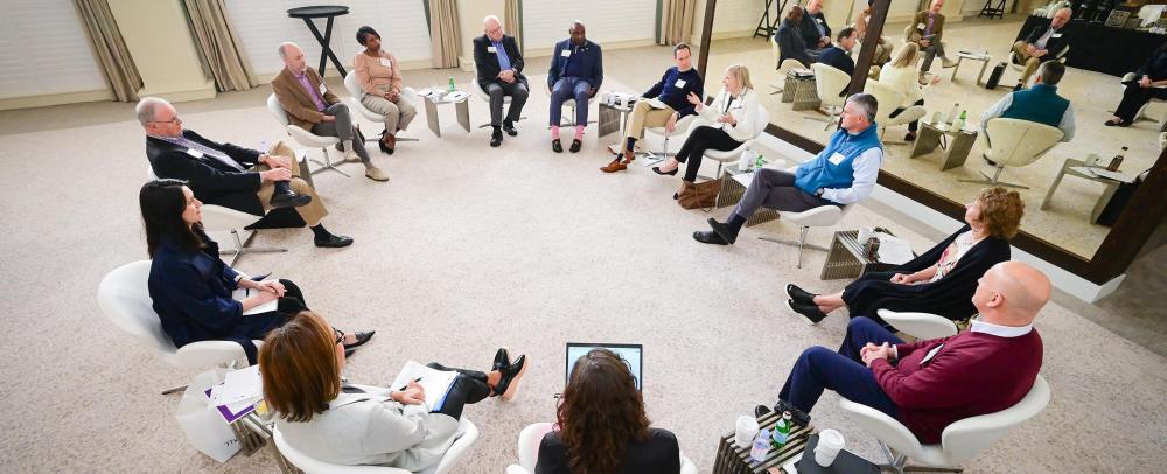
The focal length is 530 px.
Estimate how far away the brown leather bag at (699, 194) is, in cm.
427.0
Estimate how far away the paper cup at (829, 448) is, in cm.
173.4
